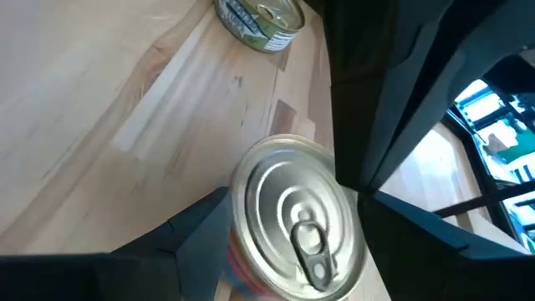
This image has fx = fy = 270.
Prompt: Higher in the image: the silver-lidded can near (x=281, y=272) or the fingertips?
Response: the fingertips

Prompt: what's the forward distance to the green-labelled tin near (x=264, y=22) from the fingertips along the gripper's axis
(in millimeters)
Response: 164 millimeters

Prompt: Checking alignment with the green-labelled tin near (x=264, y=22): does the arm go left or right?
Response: left

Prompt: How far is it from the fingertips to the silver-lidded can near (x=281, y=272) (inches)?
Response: 1.3 inches

